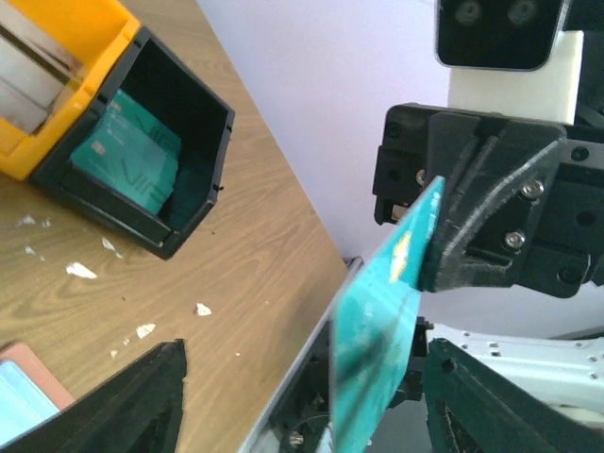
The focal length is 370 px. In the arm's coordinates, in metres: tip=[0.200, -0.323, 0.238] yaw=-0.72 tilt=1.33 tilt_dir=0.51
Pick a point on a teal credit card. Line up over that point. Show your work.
Teal credit card: pixel (376, 310)
Spot straight below the gripper: (303, 363)
Offset right in the image: about -0.004 m
Offset up in the image: about 0.005 m
Image right, in the arm's axes = (cos(yaw), sin(yaw)) = (cos(-0.72), sin(-0.72)) = (0.752, -0.659)
Image up, in the arm's axes = (-sin(yaw), cos(yaw)) = (0.659, 0.752)
Move = offset right * image right + offset up * image up = -0.004 * (0.752, -0.659) + 0.005 * (0.659, 0.752) = (0.000, 0.006) m
Target = tip + move = (0.200, -0.323) + (0.000, 0.006) = (0.200, -0.317) m
Length of the move = sqrt(0.000^2 + 0.006^2) = 0.006 m
Lined up already (within 0.02 m)? 0.006 < 0.02, so yes
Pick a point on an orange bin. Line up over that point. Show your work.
Orange bin: pixel (95, 30)
Spot straight below the gripper: (303, 363)
Offset right in the image: about -0.084 m
Offset up in the image: about 0.323 m
Image right, in the arm's axes = (cos(yaw), sin(yaw)) = (cos(-0.72), sin(-0.72)) = (0.752, -0.659)
Image up, in the arm's axes = (-sin(yaw), cos(yaw)) = (0.659, 0.752)
Move = offset right * image right + offset up * image up = -0.084 * (0.752, -0.659) + 0.323 * (0.659, 0.752) = (0.150, 0.298) m
Target = tip + move = (0.200, -0.323) + (0.150, 0.298) = (0.350, -0.025) m
Length of the move = sqrt(0.150^2 + 0.298^2) = 0.334 m
Lined up already (within 0.02 m)? 0.334 >= 0.02, so no
